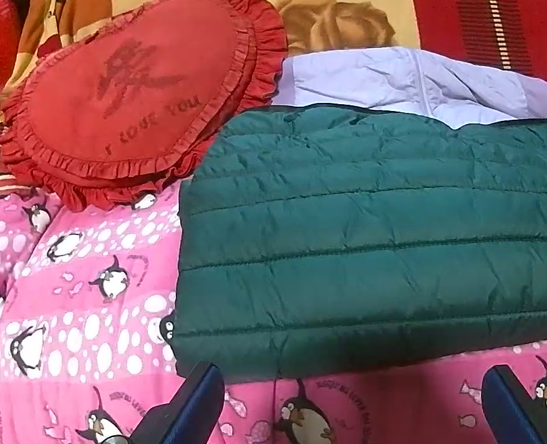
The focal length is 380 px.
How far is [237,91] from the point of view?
0.52 metres

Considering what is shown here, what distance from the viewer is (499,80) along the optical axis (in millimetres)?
476

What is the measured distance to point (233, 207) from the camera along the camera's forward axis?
10.81 inches

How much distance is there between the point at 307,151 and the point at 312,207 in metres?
0.07

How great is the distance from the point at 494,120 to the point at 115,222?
513mm

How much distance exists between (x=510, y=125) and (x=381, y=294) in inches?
11.34

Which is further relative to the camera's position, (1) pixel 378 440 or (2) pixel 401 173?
(2) pixel 401 173

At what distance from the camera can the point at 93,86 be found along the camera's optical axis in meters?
0.48

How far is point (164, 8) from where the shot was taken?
52.6 centimetres

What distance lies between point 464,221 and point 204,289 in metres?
0.17

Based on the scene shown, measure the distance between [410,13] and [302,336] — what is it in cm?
54.0

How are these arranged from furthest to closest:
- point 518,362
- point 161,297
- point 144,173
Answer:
1. point 144,173
2. point 161,297
3. point 518,362

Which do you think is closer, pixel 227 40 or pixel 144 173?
pixel 144 173

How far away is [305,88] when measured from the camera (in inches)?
20.62

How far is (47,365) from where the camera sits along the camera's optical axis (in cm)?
28.8

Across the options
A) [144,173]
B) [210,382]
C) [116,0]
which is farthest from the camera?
[116,0]

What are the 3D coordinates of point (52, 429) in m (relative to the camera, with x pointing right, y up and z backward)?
(-0.195, -0.158, -0.249)

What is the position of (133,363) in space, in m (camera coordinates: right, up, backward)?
(-0.112, -0.103, -0.269)

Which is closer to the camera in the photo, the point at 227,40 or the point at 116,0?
the point at 227,40

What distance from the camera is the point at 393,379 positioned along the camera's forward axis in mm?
231

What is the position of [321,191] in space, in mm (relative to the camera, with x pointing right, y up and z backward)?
(32, 21, -262)

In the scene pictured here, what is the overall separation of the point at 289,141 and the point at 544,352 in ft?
0.89

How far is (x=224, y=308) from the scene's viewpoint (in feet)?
0.74
